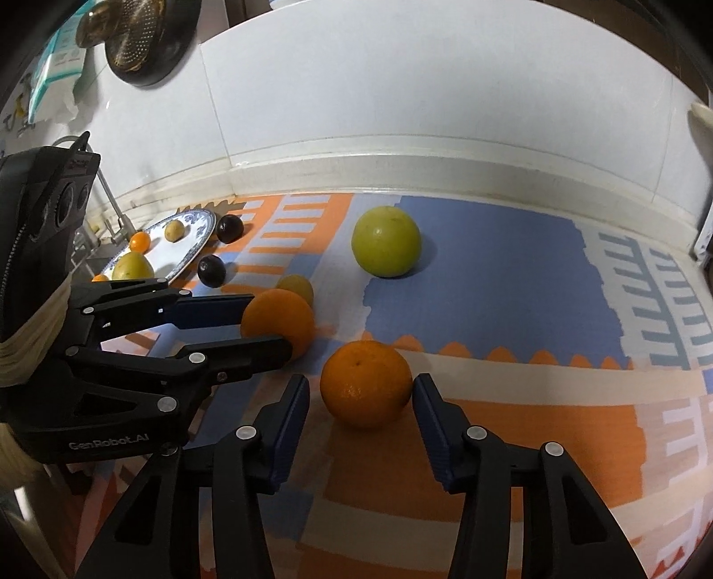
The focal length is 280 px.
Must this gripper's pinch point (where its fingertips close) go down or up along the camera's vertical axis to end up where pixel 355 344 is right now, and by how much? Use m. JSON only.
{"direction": "up", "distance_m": 0.020}

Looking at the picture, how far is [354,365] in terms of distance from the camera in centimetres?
10.8

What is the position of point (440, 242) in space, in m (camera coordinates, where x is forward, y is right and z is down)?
(0.210, 0.064, -0.051)

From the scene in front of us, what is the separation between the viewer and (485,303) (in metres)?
0.17

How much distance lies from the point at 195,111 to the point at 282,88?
145 millimetres

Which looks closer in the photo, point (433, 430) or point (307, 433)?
point (433, 430)

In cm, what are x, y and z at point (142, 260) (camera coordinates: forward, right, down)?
(19.7, -20.7, -4.3)

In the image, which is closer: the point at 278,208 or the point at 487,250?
the point at 487,250

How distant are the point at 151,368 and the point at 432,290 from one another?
0.16 meters

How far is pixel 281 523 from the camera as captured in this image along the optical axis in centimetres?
9.2

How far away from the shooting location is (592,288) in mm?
160

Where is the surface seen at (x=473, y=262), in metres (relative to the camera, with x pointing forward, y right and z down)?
(0.191, 0.084, -0.032)

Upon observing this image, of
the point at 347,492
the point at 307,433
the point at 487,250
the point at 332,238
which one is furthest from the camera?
the point at 332,238

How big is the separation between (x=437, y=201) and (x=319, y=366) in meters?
0.20

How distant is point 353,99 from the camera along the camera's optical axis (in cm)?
23.1

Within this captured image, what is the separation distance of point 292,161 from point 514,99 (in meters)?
0.26

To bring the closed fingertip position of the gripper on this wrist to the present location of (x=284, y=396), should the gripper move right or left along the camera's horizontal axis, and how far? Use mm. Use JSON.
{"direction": "left", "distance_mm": 30}

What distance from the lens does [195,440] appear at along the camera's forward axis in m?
0.12

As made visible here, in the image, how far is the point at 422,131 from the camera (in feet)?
0.80

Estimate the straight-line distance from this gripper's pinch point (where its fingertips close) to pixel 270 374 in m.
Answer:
0.06

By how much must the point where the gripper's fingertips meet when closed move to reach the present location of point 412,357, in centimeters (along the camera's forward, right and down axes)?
(1.8, 2.7, -0.9)

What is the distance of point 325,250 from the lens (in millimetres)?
222

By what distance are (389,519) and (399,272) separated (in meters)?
0.14

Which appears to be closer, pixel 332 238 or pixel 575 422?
pixel 575 422

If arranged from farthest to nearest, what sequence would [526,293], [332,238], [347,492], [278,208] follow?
[278,208], [332,238], [526,293], [347,492]

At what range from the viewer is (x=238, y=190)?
33.8 centimetres

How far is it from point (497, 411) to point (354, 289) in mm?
119
